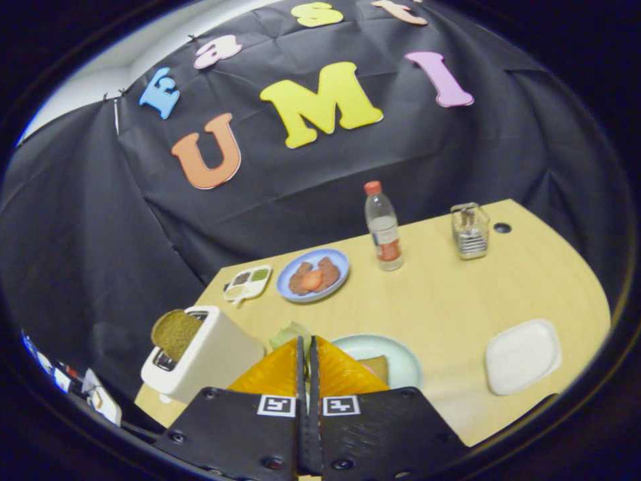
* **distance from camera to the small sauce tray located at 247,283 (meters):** 0.67
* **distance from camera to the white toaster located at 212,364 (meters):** 0.25
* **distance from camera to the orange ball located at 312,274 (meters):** 0.58
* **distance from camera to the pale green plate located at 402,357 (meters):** 0.28
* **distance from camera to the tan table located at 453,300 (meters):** 0.35
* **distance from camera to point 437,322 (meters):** 0.32
